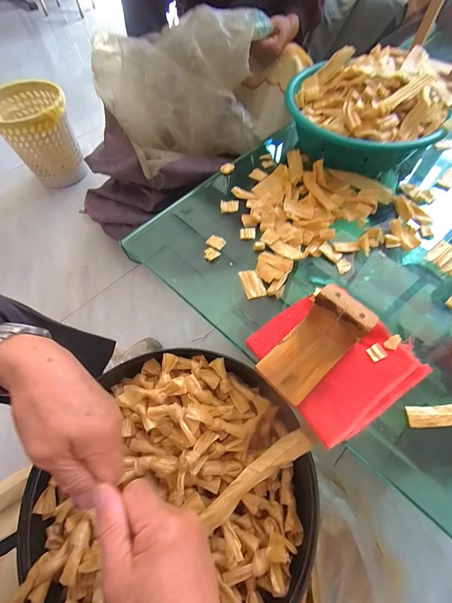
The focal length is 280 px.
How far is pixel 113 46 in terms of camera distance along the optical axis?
628 mm

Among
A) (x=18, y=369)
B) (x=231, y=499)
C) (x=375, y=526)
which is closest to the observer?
(x=18, y=369)

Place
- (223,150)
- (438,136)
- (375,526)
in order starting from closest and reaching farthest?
1. (438,136)
2. (375,526)
3. (223,150)

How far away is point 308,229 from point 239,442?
1.026 ft

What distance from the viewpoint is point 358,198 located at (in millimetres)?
446

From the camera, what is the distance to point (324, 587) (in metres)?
0.467

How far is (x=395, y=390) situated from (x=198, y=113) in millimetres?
692

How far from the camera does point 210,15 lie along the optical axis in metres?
0.600

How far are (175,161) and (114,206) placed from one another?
259 millimetres

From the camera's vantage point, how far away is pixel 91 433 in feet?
0.736

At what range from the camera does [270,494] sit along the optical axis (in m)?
0.360

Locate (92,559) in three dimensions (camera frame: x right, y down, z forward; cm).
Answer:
(-13.7, 26.6, 28.3)

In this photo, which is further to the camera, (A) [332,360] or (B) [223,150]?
(B) [223,150]

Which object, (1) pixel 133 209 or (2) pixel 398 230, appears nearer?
(2) pixel 398 230

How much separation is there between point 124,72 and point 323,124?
1.644 ft

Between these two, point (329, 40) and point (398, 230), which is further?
point (329, 40)

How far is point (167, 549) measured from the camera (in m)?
0.195

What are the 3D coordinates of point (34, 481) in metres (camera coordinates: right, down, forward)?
(-0.219, 0.206, 0.316)

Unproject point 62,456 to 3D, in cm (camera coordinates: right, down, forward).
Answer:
(-12.7, 12.0, 21.4)

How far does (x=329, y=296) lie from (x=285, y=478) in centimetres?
25.0

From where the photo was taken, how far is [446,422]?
0.291 m

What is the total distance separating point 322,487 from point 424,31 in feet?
3.207

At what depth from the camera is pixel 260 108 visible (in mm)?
747
